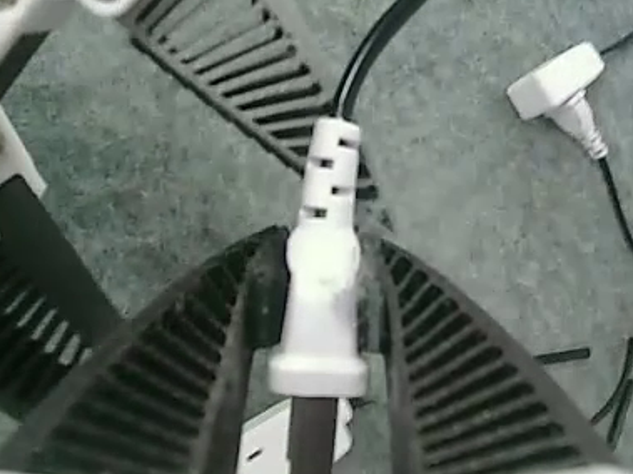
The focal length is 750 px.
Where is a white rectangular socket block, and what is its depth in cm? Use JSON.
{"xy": [546, 89], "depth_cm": 38.1}
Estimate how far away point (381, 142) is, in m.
0.369
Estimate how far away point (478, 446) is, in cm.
8.3
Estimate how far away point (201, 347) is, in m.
0.096
